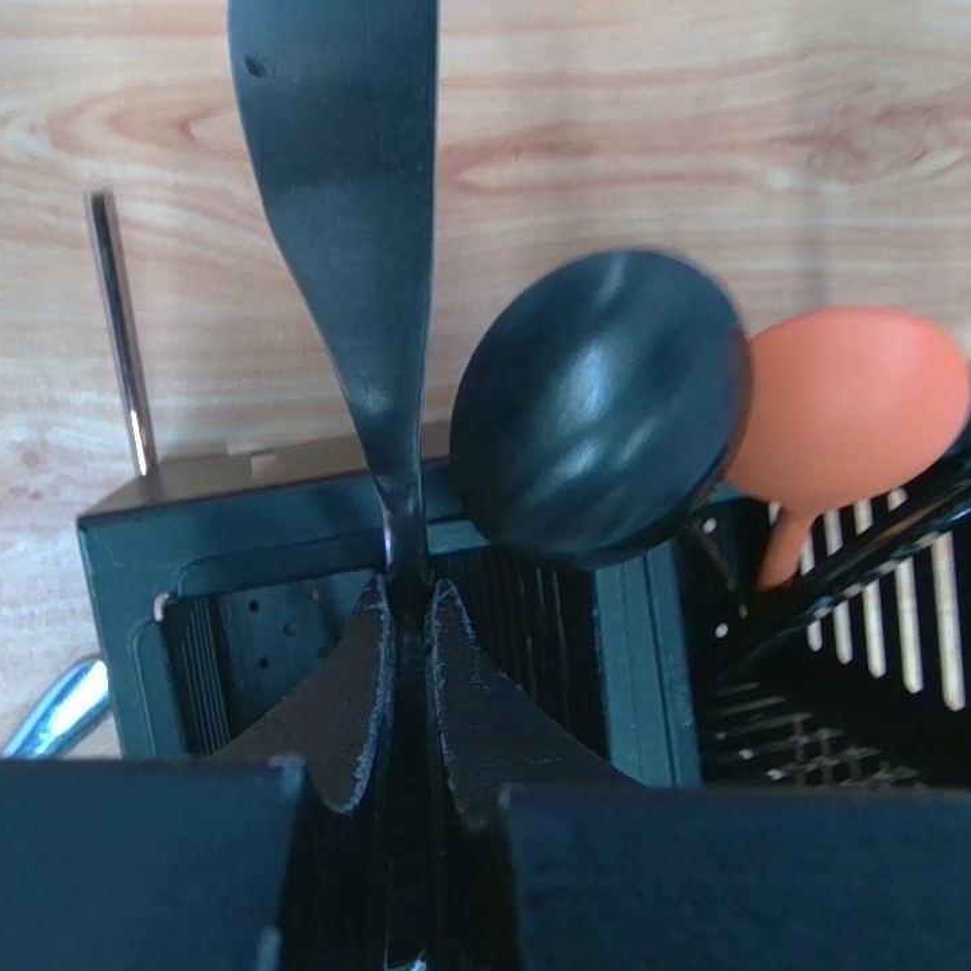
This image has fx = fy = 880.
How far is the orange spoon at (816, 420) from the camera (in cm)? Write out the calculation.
True size ≈ 3.9 cm
Endpoints: (735, 486), (937, 325)
Apparent size = √((937 - 735)² + (486 - 325)²) = 258 px
Distance from the camera = focal length · true size / apparent size = 880 · 3.9 / 258 = 13.3 cm
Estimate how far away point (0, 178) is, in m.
0.254
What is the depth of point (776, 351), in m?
0.133
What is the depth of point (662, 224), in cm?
29.3
